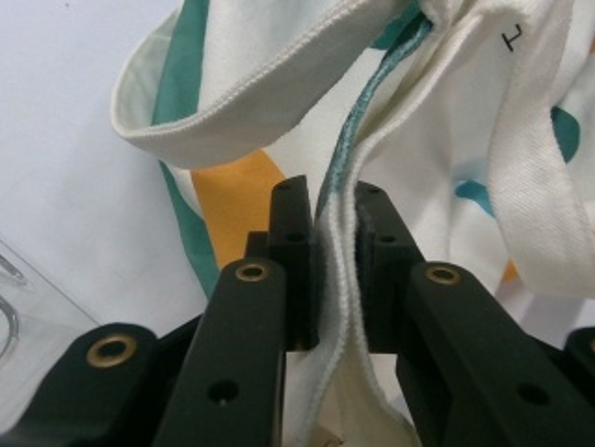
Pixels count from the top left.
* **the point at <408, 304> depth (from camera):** 7 cm
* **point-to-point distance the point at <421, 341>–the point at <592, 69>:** 24 cm
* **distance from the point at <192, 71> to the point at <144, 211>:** 7 cm
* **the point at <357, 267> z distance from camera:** 9 cm
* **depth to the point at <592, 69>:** 23 cm
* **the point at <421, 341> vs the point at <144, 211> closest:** The point at <421, 341>
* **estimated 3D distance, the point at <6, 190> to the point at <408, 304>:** 22 cm
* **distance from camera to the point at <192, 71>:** 20 cm
